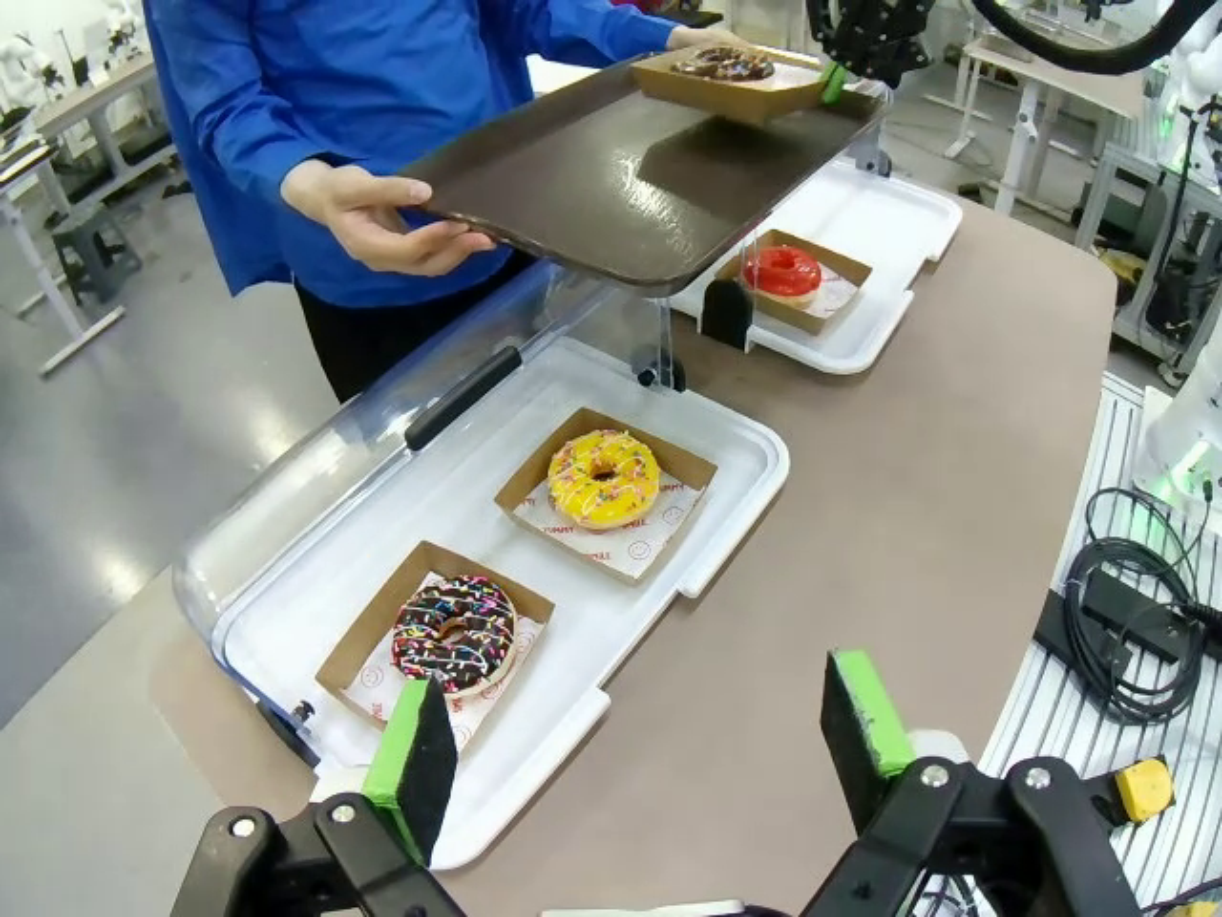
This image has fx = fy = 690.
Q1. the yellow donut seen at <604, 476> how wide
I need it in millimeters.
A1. Approximately 92 millimeters

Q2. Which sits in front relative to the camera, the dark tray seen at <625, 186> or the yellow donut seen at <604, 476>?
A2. The dark tray

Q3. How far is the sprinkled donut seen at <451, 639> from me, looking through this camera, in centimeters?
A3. Approximately 47.3 centimeters

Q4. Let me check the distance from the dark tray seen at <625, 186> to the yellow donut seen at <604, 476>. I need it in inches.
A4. Approximately 9.4 inches

